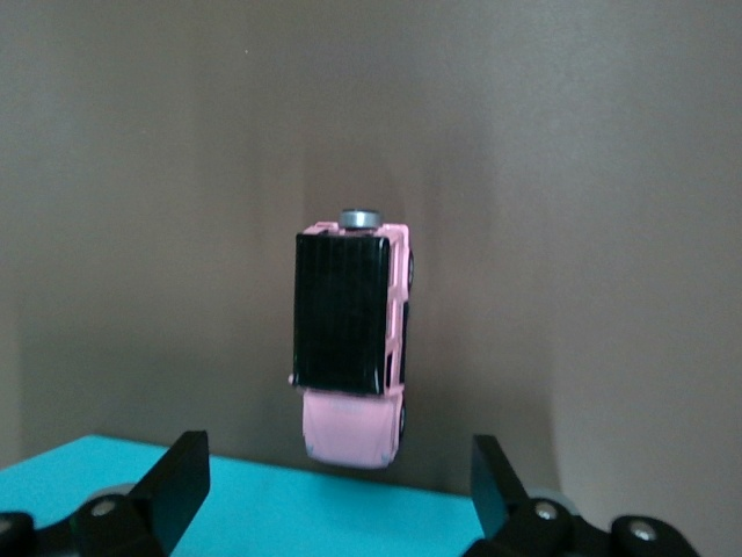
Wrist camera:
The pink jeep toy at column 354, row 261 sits 6.7 centimeters from the gripper's fingertips.
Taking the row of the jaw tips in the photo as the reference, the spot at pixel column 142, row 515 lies below it.
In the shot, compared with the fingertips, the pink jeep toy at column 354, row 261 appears higher.
